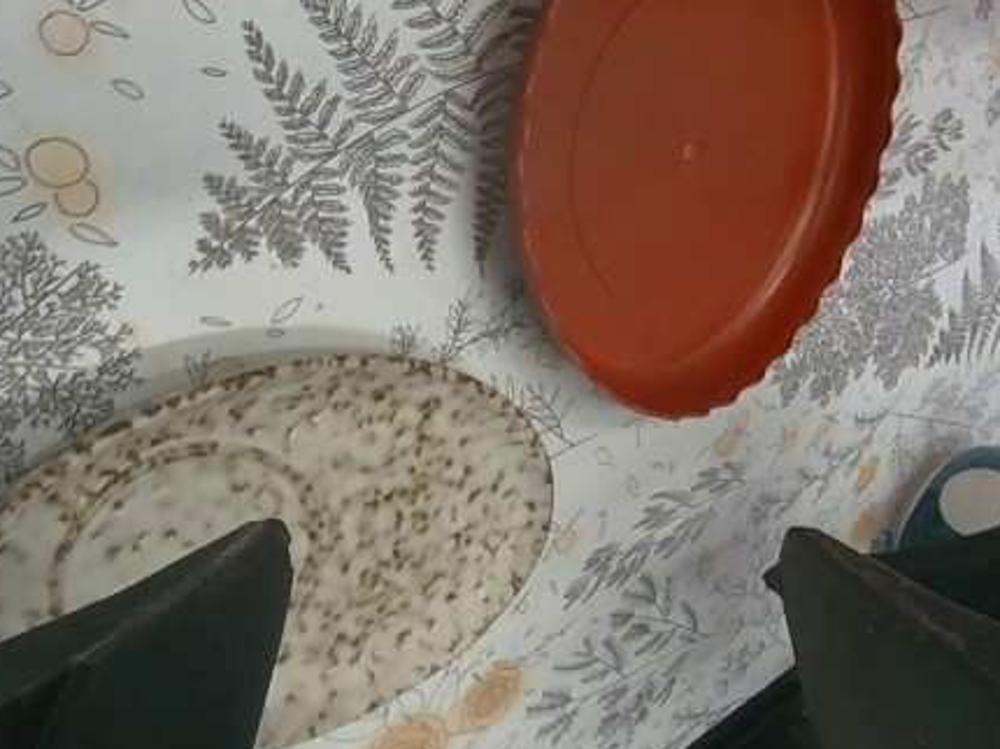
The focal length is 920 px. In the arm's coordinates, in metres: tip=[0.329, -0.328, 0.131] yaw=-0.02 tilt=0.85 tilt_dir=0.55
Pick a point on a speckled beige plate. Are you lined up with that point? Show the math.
Speckled beige plate: pixel (403, 473)
Where the gripper would land if it went straight down: (259, 383)
Error right in the image: about 0.042 m
Error up in the image: about -0.041 m
Image right, in the arm's axes = (cos(yaw), sin(yaw)) = (cos(-0.02), sin(-0.02)) = (1.000, -0.020)
Image up, in the arm's axes = (-sin(yaw), cos(yaw)) = (0.020, 1.000)
Move = error right * image right + error up * image up = 0.042 * (1.000, -0.020) + (-0.041) * (0.020, 1.000) = (0.041, -0.042) m
New position = tip + move = (0.329, -0.328) + (0.041, -0.042) = (0.370, -0.370) m
Distance to move = sqrt(0.041^2 + (-0.042)^2) = 0.059 m
Lined up (within 0.02 m)? 0.059 >= 0.02, so no
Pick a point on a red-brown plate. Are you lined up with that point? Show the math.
Red-brown plate: pixel (703, 115)
Where the gripper would land if it went straight down: (259, 383)
Error right in the image: about 0.162 m
Error up in the image: about 0.046 m
Image right, in the arm's axes = (cos(yaw), sin(yaw)) = (cos(-0.02), sin(-0.02)) = (1.000, -0.020)
Image up, in the arm's axes = (-sin(yaw), cos(yaw)) = (0.020, 1.000)
Move = error right * image right + error up * image up = 0.162 * (1.000, -0.020) + 0.046 * (0.020, 1.000) = (0.163, 0.043) m
New position = tip + move = (0.329, -0.328) + (0.163, 0.043) = (0.492, -0.285) m
Distance to move = sqrt(0.163^2 + 0.043^2) = 0.169 m
Lined up (within 0.02 m)? 0.169 >= 0.02, so no
